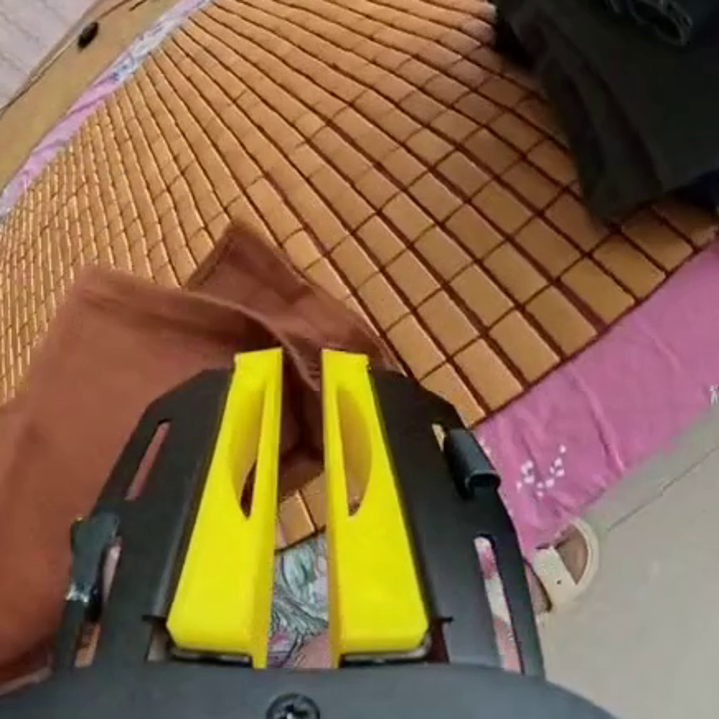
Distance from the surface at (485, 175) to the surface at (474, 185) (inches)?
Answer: 0.4in
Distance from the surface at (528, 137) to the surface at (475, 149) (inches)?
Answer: 1.4in
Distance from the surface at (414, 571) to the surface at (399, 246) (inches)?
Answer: 9.4in
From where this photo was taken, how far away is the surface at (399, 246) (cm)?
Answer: 28.5cm
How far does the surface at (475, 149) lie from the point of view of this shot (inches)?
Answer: 11.1in
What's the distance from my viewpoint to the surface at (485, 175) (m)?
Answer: 0.272m
